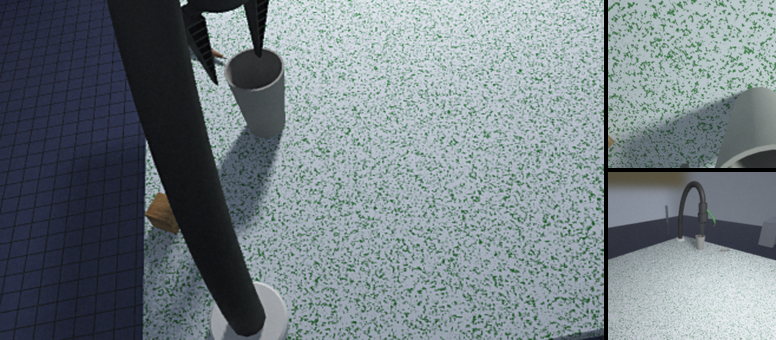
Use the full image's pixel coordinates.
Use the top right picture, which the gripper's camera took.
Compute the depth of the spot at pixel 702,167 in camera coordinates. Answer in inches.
9.6 in
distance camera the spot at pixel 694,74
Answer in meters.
0.205 m
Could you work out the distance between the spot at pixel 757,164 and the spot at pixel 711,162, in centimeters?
8.4 cm
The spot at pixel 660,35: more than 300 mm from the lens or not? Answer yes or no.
No
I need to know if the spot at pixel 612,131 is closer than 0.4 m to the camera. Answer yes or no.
Yes
